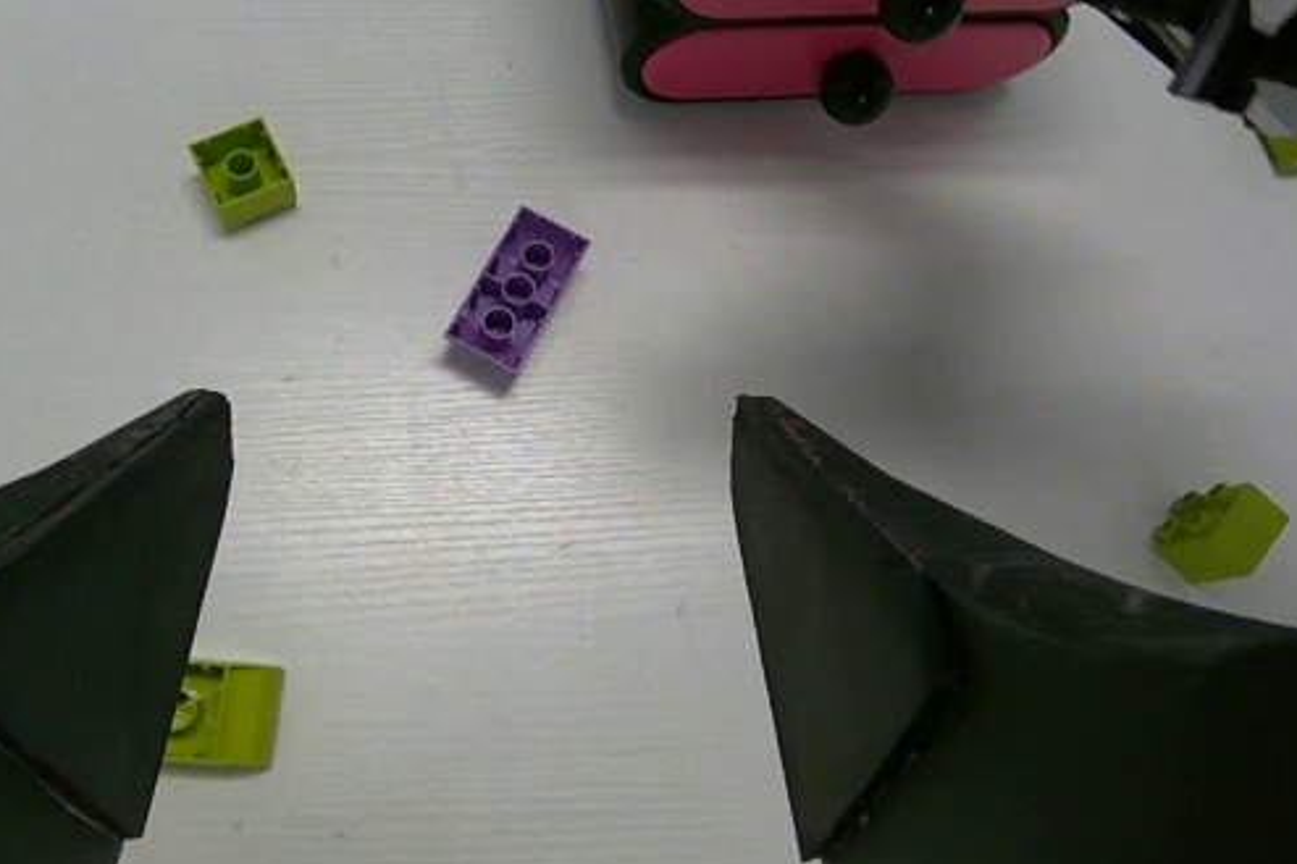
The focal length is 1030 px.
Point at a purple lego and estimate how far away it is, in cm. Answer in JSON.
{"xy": [518, 290], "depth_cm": 40.9}
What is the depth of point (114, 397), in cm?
39.1
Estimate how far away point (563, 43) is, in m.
0.469
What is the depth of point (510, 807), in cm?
35.4
